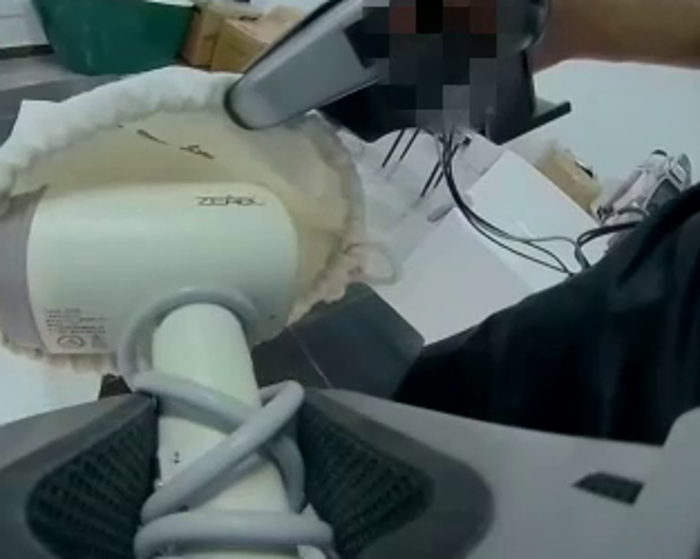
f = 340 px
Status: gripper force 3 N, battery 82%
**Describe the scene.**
A pale hair dryer with a grey cord wound around its handle is in front of the camera, above a cream fabric item with a gathered edge. Another gripper-like device with dark wires reaches in from the top, with its middle pixelated. Cardboard boxes, a green container and dark fabric are visible around the edges.

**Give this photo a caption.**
A gripper holds a pale hair dryer with its cord wrapped around the handle.

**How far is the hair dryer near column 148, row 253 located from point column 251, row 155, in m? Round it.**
0.08 metres

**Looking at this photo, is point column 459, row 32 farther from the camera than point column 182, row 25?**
no

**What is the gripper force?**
3 N

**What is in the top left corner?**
It is a dark green container, seen only in part.

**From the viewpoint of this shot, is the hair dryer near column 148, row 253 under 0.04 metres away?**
no

